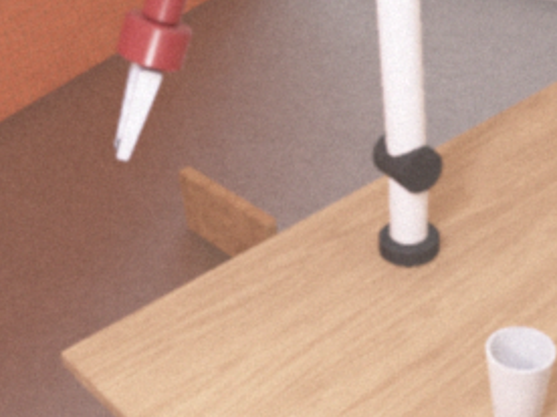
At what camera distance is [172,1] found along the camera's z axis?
1184 mm

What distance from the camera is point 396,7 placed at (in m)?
1.347

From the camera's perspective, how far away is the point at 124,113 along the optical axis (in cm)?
126.7

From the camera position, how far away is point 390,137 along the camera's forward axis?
4.855ft

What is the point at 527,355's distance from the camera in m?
1.274
